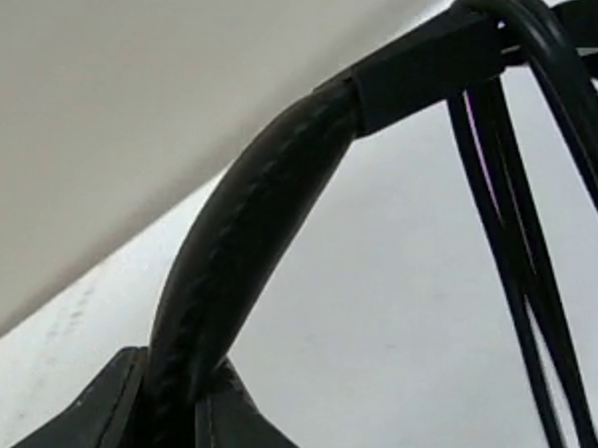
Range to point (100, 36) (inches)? Around 20.6 inches
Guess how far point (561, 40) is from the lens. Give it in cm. Around 12.0 centimetres
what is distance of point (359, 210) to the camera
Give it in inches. Around 22.9 inches
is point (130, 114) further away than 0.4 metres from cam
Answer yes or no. Yes
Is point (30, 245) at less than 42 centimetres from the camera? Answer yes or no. No
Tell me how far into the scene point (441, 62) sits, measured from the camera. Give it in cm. Around 12.1 centimetres
